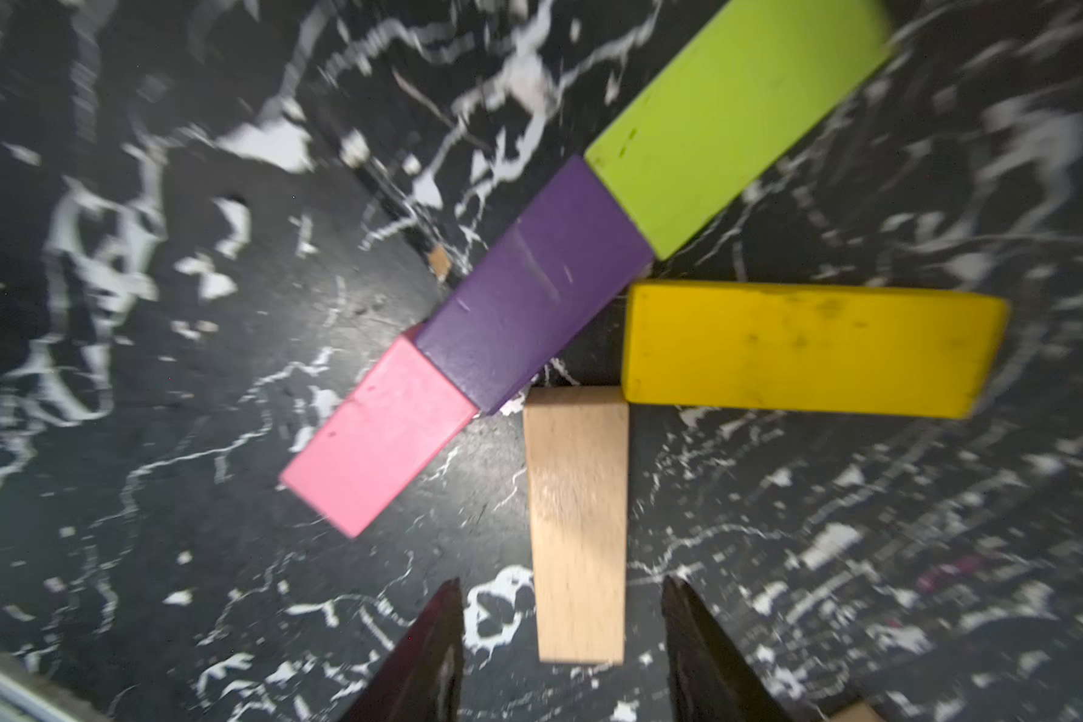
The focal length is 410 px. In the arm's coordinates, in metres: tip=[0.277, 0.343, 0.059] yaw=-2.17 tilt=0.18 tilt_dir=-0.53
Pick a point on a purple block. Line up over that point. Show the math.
Purple block: pixel (573, 251)
Spot straight below the gripper: (570, 520)
Gap right in the picture ≈ 0.000 m
Gap up in the picture ≈ 0.073 m
Picture right, in the arm's axes = (cos(yaw), sin(yaw)) = (cos(-2.17), sin(-2.17)) = (-0.564, -0.826)
Picture up, in the arm's axes = (-sin(yaw), cos(yaw)) = (0.826, -0.564)
Move = gap right · picture right + gap up · picture up = 0.000 · (-0.564, -0.826) + 0.073 · (0.826, -0.564) = (0.060, -0.041) m
Goal = tip + move = (0.277, 0.343) + (0.060, -0.041) = (0.337, 0.302) m
Length of the move = √(0.060² + (-0.041)²) = 0.073 m
Lined up to begin with (within 0.02 m)? 0.073 ≥ 0.02, so no
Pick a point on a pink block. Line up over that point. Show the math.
Pink block: pixel (403, 413)
Spot straight below the gripper: (570, 520)
Gap right in the picture ≈ -0.048 m
Gap up in the picture ≈ 0.031 m
Picture right, in the arm's axes = (cos(yaw), sin(yaw)) = (cos(-2.17), sin(-2.17)) = (-0.564, -0.826)
Picture up, in the arm's axes = (-sin(yaw), cos(yaw)) = (0.826, -0.564)
Move = gap right · picture right + gap up · picture up = -0.048 · (-0.564, -0.826) + 0.031 · (0.826, -0.564) = (0.053, 0.022) m
Goal = tip + move = (0.277, 0.343) + (0.053, 0.022) = (0.330, 0.365) m
Length of the move = √(0.053² + 0.022²) = 0.057 m
Lined up to begin with (within 0.02 m)? 0.057 ≥ 0.02, so no
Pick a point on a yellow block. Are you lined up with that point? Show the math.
Yellow block: pixel (723, 345)
Spot straight below the gripper: (570, 520)
Gap right in the picture ≈ 0.039 m
Gap up in the picture ≈ 0.051 m
Picture right, in the arm's axes = (cos(yaw), sin(yaw)) = (cos(-2.17), sin(-2.17)) = (-0.564, -0.826)
Picture up, in the arm's axes = (-sin(yaw), cos(yaw)) = (0.826, -0.564)
Move = gap right · picture right + gap up · picture up = 0.039 · (-0.564, -0.826) + 0.051 · (0.826, -0.564) = (0.020, -0.061) m
Goal = tip + move = (0.277, 0.343) + (0.020, -0.061) = (0.297, 0.282) m
Length of the move = √(0.020² + (-0.061)²) = 0.064 m
Lined up (within 0.02 m)? 0.064 ≥ 0.02, so no
